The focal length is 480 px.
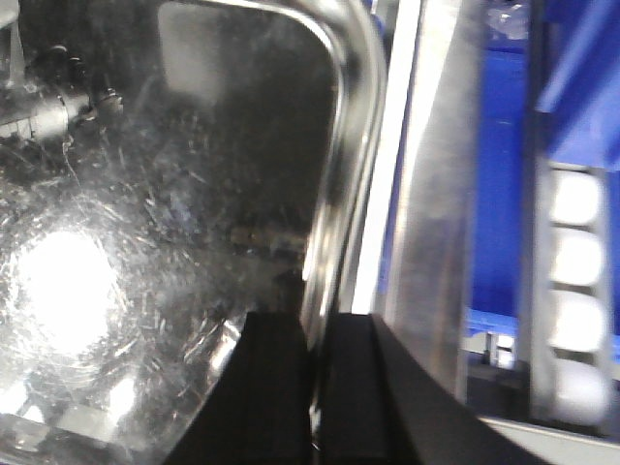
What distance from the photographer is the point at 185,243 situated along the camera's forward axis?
181 millimetres

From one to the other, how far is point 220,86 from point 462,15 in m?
0.145

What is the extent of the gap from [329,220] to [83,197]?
0.097m

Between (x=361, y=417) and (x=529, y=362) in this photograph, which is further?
(x=529, y=362)

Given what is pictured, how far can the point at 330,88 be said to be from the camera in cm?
18.1

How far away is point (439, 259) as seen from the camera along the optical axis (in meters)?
0.214

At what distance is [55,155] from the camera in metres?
0.192

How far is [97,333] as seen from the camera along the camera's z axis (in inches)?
7.16

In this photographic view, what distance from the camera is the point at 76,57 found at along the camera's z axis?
0.635 feet

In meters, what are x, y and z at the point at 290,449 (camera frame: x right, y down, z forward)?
(-0.003, 0.034, 0.070)

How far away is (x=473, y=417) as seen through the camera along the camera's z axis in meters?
0.073

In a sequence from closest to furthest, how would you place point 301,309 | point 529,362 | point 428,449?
point 428,449
point 301,309
point 529,362

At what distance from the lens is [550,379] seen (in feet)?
0.792

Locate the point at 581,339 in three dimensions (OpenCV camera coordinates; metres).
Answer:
(0.138, 0.062, 0.245)

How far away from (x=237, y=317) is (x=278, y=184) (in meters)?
0.052

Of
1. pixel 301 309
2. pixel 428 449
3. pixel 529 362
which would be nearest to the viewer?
pixel 428 449

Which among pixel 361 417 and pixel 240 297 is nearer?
pixel 361 417

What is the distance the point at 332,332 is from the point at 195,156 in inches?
4.24

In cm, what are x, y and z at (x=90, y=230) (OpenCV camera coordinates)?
(-8.4, 0.5, 18.6)

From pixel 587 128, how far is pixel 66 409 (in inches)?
10.70

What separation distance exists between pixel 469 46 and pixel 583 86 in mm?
62

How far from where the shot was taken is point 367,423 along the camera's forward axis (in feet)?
0.255

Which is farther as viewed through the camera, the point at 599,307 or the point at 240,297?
the point at 599,307
